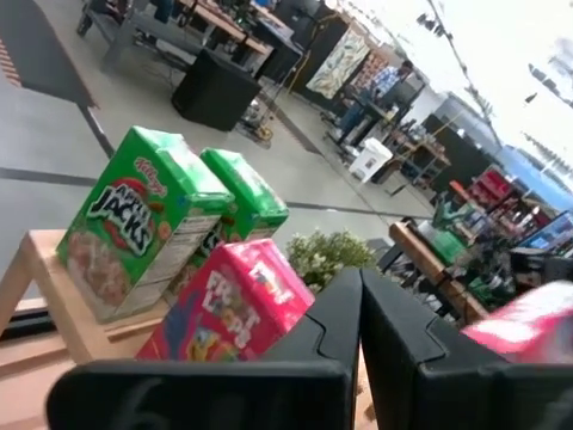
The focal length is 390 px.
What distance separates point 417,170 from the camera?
529.2 cm

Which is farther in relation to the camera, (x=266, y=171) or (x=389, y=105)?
(x=389, y=105)

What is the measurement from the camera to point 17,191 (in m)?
1.802

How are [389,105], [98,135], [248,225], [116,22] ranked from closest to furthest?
1. [248,225]
2. [98,135]
3. [116,22]
4. [389,105]

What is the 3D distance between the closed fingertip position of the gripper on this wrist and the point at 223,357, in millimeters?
149

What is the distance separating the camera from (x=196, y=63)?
3.512 metres

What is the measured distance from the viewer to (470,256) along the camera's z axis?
181.4cm

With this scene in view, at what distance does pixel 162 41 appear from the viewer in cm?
375.0

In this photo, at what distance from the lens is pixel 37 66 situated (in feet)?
8.982

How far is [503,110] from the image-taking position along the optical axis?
4.578m

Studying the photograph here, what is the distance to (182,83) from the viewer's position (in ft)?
11.857

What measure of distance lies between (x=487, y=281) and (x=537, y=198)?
352.1 centimetres

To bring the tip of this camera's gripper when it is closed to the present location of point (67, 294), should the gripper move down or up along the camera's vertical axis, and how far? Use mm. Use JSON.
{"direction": "down", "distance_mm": 37}

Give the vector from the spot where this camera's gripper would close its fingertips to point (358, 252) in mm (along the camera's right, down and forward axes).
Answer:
(83, 34, 441)

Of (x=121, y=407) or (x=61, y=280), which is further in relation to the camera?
(x=61, y=280)

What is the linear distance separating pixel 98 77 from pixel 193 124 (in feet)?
2.621

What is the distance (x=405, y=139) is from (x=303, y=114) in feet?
5.347

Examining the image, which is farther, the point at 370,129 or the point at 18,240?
the point at 370,129

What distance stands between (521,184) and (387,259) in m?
3.503

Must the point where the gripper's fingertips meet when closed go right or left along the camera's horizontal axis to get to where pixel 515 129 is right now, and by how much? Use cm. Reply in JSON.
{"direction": "right", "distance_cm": 280.8}

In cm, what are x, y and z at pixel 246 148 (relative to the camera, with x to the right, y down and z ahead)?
(-37.9, -64.9, 386.9)

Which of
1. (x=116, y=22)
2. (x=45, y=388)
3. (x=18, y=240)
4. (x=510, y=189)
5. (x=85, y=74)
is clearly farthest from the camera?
(x=510, y=189)

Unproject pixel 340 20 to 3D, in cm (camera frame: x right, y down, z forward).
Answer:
(73.7, -259.8, 513.4)

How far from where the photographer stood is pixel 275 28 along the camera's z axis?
3870mm

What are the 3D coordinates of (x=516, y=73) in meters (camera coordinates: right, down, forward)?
(2.841, -1.753, 4.495)

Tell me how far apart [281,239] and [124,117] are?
1436 millimetres

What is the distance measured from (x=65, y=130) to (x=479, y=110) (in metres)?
4.490
